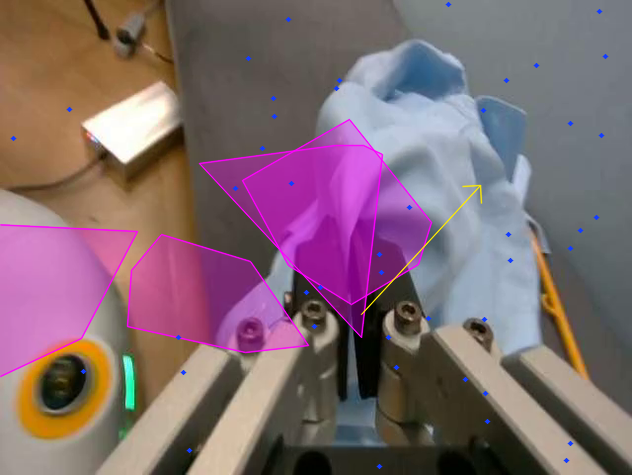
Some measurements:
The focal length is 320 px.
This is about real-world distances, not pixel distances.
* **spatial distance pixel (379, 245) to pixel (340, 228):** 1.7 centimetres.
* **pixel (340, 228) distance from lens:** 13.2 centimetres.
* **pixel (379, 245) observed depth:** 12.3 centimetres.
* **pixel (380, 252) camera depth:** 11.9 centimetres.
